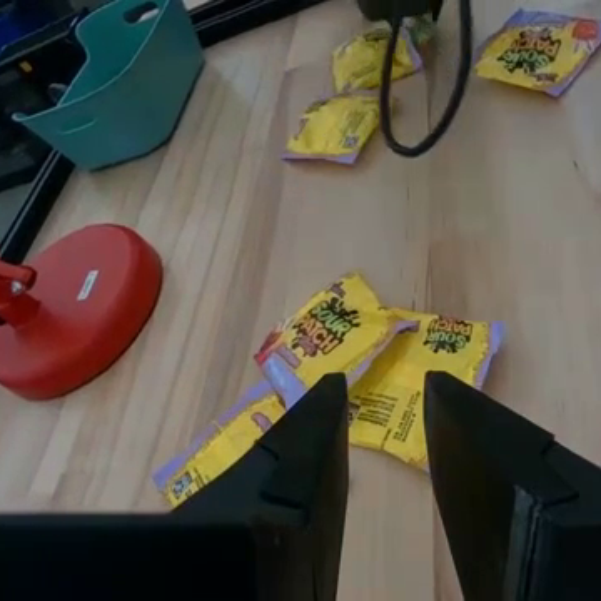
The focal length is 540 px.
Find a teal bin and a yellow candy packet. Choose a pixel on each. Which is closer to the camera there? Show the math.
Teal bin: at (112, 119), depth ≈ 49.1 cm
Yellow candy packet: at (453, 344), depth ≈ 26.3 cm
Comparison: 26.3 < 49.1
Closer: yellow candy packet
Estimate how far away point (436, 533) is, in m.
0.228
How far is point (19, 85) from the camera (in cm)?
224.8
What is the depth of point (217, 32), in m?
0.615
